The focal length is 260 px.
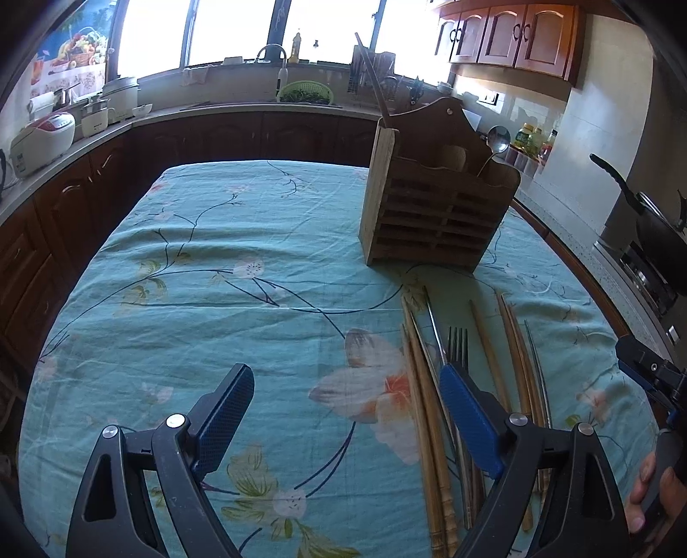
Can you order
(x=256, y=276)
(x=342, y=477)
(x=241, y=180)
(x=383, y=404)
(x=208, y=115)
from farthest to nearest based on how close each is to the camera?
(x=208, y=115) → (x=241, y=180) → (x=256, y=276) → (x=383, y=404) → (x=342, y=477)

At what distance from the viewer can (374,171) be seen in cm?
26.0

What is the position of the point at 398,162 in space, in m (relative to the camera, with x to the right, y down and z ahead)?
(0.047, -0.115, 0.213)

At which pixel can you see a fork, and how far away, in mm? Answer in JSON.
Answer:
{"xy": [457, 344], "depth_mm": 234}

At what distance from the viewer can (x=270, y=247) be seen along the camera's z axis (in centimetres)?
28.5

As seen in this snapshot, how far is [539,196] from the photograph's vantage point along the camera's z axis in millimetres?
619

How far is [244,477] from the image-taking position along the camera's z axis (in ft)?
0.419

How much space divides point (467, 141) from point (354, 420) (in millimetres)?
313

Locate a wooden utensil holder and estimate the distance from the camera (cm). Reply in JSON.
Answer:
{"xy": [438, 206], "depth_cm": 25.1}

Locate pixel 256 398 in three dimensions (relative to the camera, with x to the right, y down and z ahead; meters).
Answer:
(-0.062, 0.073, 0.168)

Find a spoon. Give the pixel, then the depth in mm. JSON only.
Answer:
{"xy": [498, 140], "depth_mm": 248}

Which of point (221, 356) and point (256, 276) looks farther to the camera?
point (256, 276)

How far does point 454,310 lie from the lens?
0.872 feet

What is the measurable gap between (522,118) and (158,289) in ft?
5.835

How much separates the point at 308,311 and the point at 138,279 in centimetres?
18.6

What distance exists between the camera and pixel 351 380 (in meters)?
0.193

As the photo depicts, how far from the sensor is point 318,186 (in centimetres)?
42.2

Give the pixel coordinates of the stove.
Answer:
[646, 280]

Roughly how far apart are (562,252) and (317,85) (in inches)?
56.49

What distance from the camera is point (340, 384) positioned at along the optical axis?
18.9 centimetres

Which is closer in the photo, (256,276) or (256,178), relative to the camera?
(256,276)

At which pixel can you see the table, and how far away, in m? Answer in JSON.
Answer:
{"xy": [215, 301], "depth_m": 0.221}

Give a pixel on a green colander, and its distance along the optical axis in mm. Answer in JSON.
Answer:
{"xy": [307, 92], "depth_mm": 1172}
